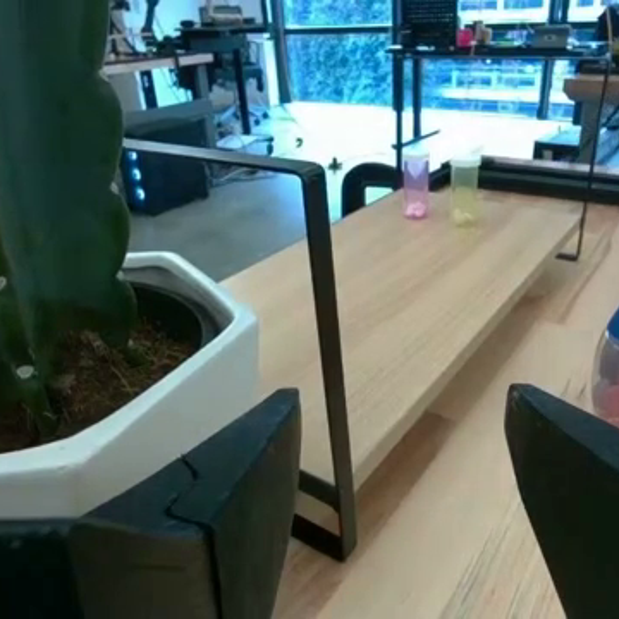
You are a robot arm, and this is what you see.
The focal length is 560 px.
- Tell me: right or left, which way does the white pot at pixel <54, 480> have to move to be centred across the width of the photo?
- right
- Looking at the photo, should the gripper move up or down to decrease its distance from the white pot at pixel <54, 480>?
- down
